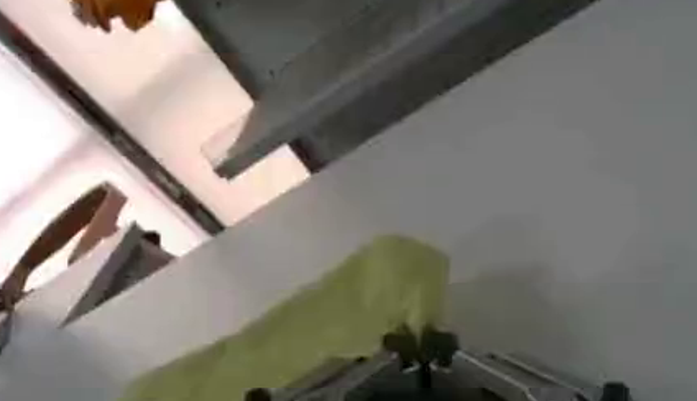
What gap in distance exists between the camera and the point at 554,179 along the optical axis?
0.294 meters

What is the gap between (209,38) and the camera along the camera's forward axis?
4.448ft

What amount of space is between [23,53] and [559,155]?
1.892 metres

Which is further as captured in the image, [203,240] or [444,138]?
[203,240]

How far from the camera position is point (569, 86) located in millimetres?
356

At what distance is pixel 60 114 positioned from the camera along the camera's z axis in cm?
193.2

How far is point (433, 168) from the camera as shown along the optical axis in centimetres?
39.5

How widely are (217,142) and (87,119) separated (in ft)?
2.412

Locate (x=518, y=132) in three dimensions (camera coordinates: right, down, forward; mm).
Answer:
(114, -45, 356)

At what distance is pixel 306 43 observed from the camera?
1.347 m

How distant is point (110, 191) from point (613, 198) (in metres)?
1.802

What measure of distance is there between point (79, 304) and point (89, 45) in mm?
1193

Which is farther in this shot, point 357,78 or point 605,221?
point 357,78

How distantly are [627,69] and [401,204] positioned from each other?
171mm

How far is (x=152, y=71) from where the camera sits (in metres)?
1.758

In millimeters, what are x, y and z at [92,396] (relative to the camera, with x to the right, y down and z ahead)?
(-228, 177, 505)

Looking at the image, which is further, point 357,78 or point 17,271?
point 17,271

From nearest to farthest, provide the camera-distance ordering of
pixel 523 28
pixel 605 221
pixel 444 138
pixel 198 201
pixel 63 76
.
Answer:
pixel 605 221, pixel 444 138, pixel 523 28, pixel 63 76, pixel 198 201

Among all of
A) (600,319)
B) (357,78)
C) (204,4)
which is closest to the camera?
(600,319)

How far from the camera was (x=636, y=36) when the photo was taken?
34.4 cm

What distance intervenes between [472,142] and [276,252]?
0.192 metres

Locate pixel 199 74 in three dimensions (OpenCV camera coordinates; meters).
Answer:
(-0.444, -0.379, 1.726)

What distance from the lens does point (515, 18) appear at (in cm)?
119.0
